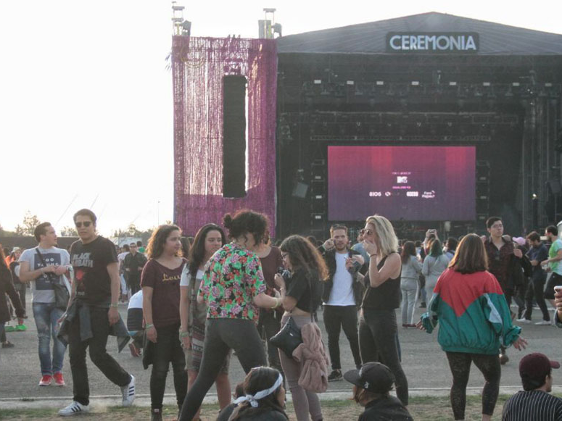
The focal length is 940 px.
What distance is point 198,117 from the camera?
104ft

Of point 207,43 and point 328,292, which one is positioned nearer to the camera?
point 328,292

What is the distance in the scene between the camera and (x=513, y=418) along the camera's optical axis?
189 inches

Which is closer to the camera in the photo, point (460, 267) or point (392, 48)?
point (460, 267)

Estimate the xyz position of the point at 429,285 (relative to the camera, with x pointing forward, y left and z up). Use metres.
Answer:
(15.68, -2.50, -1.27)

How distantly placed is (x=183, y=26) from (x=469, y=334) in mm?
25882

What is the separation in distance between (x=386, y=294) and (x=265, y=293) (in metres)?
1.17

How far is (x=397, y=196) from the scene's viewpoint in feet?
107

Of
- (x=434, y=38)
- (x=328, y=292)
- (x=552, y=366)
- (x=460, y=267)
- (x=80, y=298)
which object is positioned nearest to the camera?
(x=552, y=366)

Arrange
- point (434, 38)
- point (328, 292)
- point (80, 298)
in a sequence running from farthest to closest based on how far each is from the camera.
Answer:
point (434, 38) > point (328, 292) > point (80, 298)

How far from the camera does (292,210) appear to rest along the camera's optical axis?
33781 mm

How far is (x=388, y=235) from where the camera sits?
743 cm

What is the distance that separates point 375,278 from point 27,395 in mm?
3588

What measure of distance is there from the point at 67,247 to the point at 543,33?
26.3 m

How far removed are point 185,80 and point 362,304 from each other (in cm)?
2461

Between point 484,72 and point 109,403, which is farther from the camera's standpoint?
point 484,72

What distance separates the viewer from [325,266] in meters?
7.16

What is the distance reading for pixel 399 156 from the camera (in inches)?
1292

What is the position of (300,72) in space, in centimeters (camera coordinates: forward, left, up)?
(3176, -66, 469)

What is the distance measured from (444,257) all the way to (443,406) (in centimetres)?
819

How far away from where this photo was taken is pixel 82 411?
7.65 metres

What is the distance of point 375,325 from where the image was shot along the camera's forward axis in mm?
7457

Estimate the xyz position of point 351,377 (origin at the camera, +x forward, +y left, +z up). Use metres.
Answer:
(5.07, -0.38, -0.91)
